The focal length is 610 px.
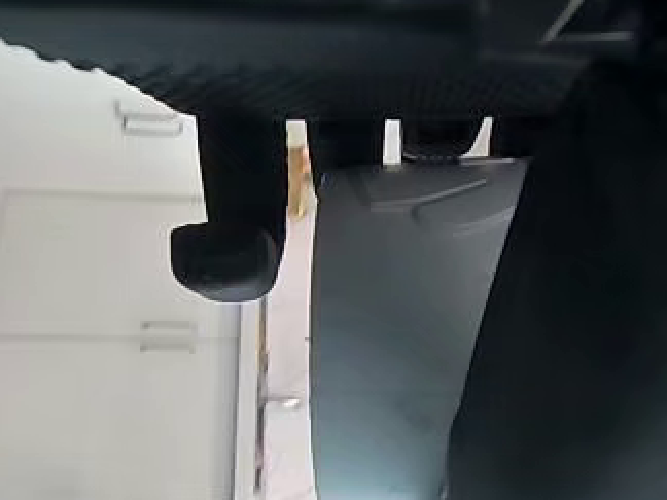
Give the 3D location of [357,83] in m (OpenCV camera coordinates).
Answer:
(0.003, -0.017, 0.065)

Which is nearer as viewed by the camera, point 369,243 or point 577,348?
point 577,348

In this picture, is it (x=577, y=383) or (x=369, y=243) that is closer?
(x=577, y=383)

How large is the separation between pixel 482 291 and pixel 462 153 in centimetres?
5.0

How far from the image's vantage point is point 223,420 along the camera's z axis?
159.2 cm

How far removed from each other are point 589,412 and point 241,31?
1.83 inches

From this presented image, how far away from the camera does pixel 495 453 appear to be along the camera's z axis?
67 millimetres

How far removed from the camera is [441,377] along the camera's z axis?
0.300 feet

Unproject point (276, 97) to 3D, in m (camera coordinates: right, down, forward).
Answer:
(-0.006, -0.018, 0.074)

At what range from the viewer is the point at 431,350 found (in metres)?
0.09

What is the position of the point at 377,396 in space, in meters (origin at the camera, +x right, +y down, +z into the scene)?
(0.007, 0.023, 0.094)

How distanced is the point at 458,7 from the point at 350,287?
0.05 m

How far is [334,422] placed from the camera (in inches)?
3.83

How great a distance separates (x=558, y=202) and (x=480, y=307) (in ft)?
0.12

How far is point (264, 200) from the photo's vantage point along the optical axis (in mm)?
124

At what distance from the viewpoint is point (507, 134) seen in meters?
0.12

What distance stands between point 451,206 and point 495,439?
0.04m

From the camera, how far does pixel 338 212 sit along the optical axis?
0.10 metres

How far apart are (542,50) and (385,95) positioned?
0.02 meters

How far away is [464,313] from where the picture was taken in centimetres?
9.2
